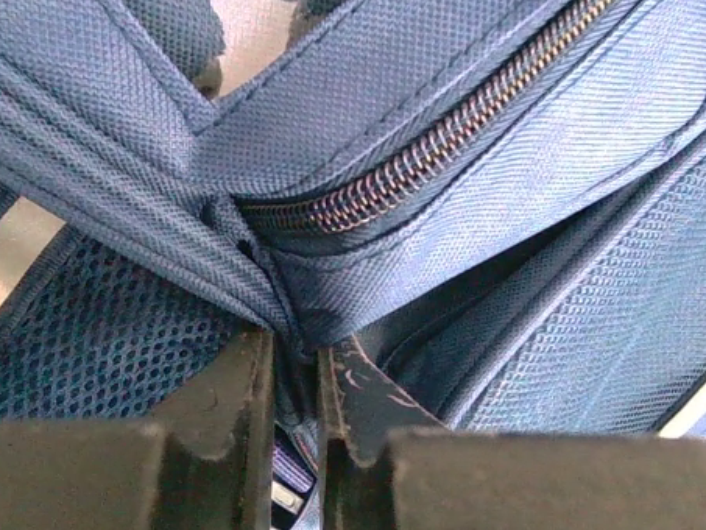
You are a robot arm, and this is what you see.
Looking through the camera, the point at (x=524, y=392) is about 5in away.
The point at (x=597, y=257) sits 6in from the camera.
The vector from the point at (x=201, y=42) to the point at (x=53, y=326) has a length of 2in.
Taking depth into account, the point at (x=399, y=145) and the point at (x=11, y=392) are 3in apart.
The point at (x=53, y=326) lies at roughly 4in from the camera.
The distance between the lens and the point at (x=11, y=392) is 4in.
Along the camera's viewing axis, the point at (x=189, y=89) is 4in out.
